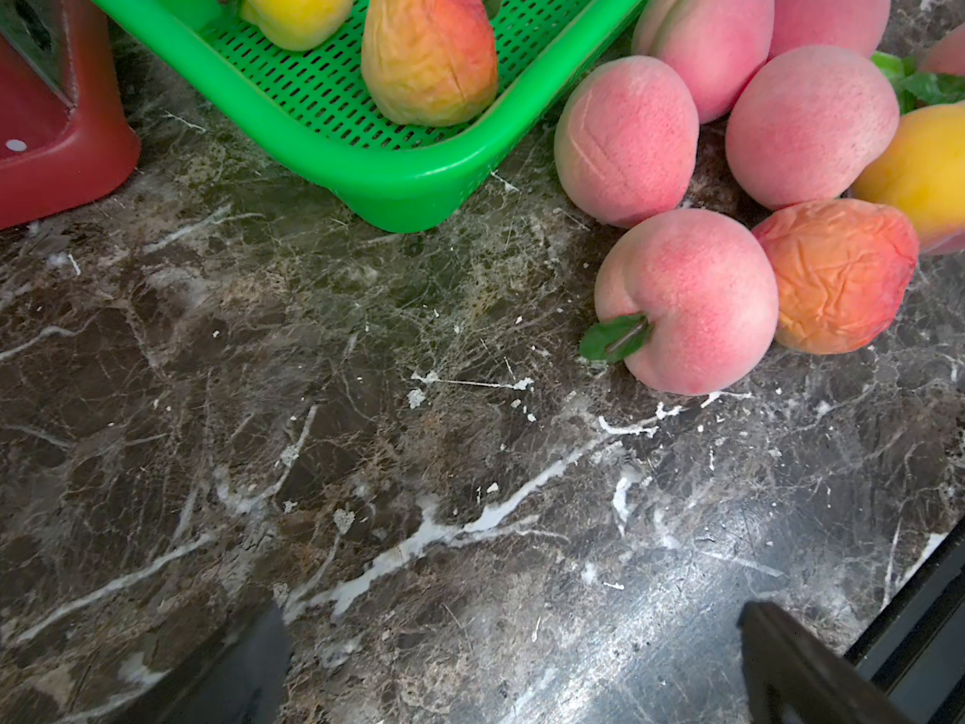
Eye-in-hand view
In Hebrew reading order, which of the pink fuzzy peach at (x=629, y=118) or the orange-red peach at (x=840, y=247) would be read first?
the orange-red peach

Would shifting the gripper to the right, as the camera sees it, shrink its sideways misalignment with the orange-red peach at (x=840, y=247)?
yes

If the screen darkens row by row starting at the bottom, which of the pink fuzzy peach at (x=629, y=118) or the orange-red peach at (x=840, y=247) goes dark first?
the orange-red peach

